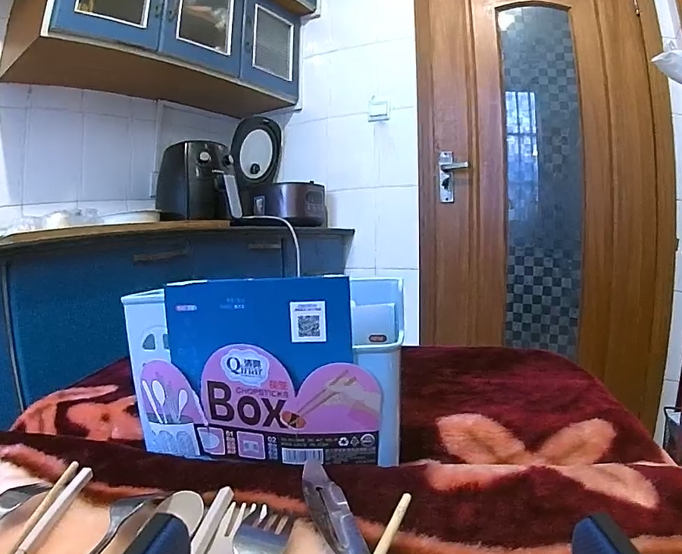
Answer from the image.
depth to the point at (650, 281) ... 125 centimeters.
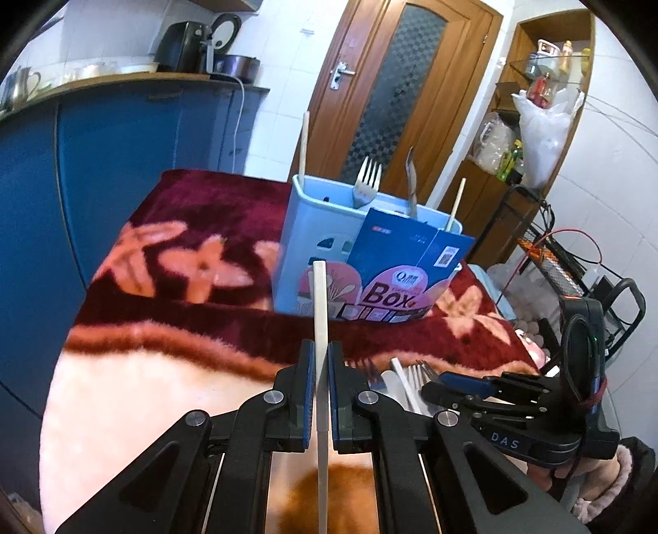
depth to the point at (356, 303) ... 23 centimeters.
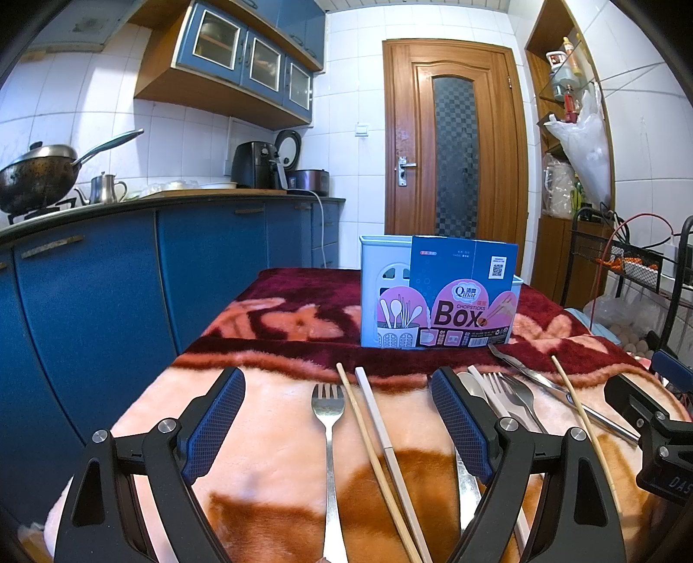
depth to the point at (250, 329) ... 33 centimeters.
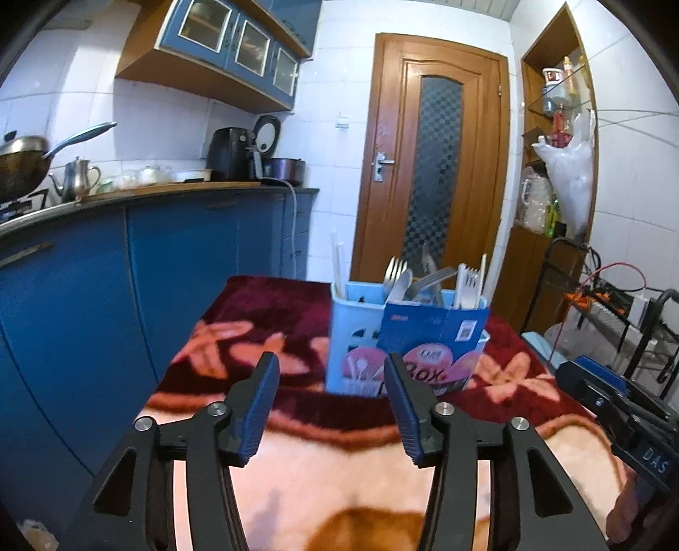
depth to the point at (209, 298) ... 84 centimeters.
